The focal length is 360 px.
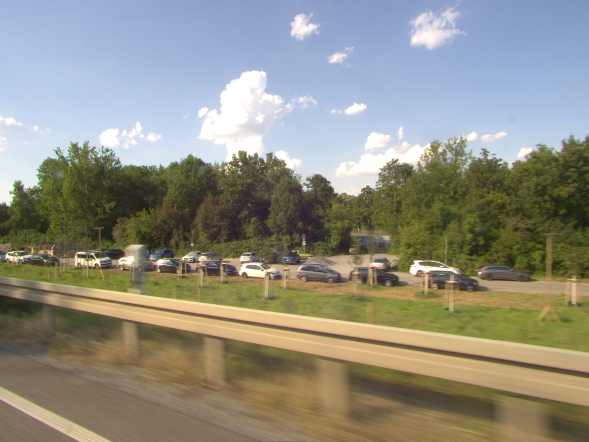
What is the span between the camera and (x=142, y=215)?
206 feet

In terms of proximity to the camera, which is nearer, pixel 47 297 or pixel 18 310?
pixel 47 297

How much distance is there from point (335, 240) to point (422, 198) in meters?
17.4

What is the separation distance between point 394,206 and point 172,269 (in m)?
37.8

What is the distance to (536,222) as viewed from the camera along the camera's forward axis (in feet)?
128

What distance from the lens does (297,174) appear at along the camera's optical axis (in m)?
78.5

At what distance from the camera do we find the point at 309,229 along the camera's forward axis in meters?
61.1

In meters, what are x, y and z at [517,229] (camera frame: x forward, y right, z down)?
(40.24, 24.30, 0.92)

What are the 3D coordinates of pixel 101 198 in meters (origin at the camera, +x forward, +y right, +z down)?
(68.51, -37.16, -4.19)

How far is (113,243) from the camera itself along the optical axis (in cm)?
6650

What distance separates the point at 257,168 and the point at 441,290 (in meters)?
50.7

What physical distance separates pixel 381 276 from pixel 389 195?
30.9 metres

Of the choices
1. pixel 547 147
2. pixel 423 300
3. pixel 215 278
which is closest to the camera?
pixel 423 300

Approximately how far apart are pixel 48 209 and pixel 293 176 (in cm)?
5451

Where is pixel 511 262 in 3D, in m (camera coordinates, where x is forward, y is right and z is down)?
(38.66, 22.77, 4.16)

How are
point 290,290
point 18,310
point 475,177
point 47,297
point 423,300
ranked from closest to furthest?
point 47,297 < point 18,310 < point 423,300 < point 290,290 < point 475,177

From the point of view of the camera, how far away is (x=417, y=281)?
35.1 m

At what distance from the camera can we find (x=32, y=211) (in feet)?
249

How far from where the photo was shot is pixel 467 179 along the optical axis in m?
50.3

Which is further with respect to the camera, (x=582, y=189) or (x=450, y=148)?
(x=450, y=148)

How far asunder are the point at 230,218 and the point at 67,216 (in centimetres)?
3117

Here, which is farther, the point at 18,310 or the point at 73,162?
the point at 73,162

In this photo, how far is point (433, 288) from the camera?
31.9 metres
